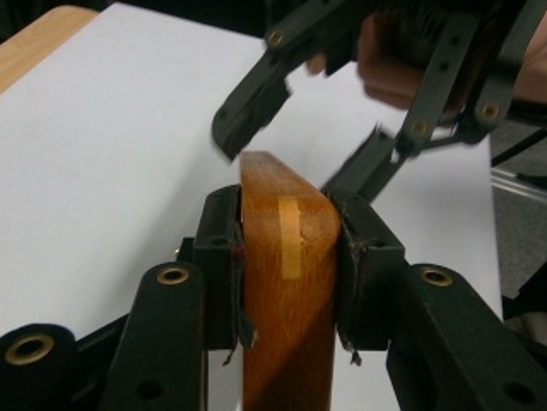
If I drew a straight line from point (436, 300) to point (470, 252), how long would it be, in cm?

29.3 cm

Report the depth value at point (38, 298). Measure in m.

0.249 m

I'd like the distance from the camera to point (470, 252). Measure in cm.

32.5 cm

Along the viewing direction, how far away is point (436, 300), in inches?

2.6 in

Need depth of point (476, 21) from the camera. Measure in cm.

13.6 cm

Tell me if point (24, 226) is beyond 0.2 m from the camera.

yes

